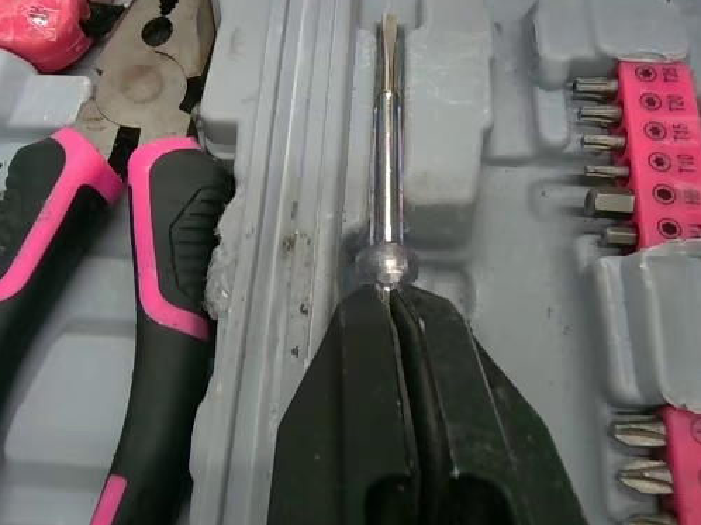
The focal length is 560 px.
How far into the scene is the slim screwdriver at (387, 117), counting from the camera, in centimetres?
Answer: 11.9cm
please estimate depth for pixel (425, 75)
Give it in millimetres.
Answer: 125mm
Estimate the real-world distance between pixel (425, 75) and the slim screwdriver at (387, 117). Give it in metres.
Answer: 0.015m
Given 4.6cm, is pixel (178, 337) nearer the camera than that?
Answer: no
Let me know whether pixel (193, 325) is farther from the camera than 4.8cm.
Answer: yes
